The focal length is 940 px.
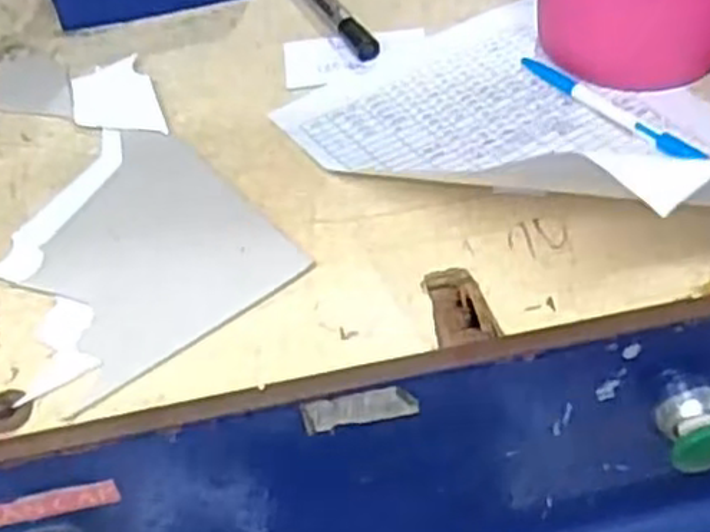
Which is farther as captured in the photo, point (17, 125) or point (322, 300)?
point (17, 125)

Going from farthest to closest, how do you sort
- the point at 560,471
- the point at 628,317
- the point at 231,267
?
the point at 560,471
the point at 231,267
the point at 628,317

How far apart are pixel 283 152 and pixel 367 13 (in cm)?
15.1

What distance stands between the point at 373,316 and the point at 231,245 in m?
0.086

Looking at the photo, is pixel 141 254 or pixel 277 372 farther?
pixel 141 254

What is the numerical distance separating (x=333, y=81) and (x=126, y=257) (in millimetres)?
184

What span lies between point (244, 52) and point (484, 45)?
154 mm

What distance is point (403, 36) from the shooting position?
0.610 meters

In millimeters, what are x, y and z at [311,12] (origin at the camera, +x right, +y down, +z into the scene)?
(-29, -171, 628)

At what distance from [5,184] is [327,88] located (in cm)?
19.9

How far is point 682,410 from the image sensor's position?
1.564ft

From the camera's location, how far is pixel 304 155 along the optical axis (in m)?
0.533

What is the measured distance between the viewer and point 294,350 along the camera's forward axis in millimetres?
440

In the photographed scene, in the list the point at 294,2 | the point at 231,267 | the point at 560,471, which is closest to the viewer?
the point at 231,267

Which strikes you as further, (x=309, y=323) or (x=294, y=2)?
(x=294, y=2)

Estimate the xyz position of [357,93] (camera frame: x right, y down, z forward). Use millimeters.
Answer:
(2, -105, 571)

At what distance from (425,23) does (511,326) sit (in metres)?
0.260

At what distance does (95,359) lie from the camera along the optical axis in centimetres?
44.4

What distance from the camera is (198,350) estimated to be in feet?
1.457

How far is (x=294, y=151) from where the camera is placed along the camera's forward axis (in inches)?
21.12

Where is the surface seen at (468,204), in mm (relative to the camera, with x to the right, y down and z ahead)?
(60, -33, 501)

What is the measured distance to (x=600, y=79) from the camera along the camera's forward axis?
0.569 m

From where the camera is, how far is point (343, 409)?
1.378 feet
